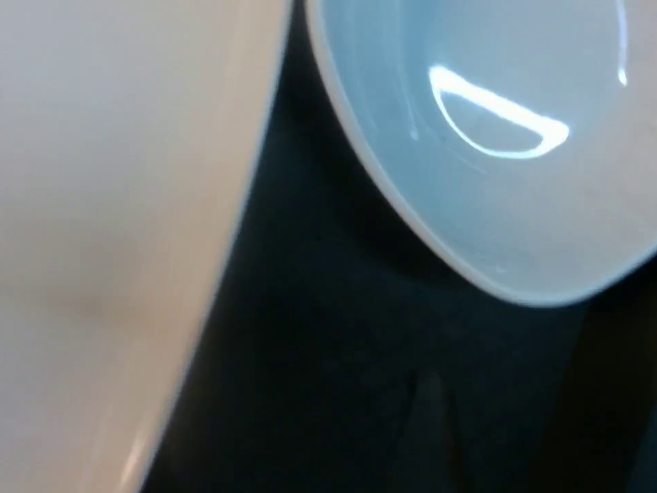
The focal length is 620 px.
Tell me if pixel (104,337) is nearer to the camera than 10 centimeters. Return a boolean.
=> false
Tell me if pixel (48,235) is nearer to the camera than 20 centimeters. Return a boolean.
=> true
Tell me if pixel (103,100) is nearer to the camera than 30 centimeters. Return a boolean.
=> true
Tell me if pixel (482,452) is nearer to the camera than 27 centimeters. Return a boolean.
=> true
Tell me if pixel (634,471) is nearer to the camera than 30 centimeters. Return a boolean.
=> true
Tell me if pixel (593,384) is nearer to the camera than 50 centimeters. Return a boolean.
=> true
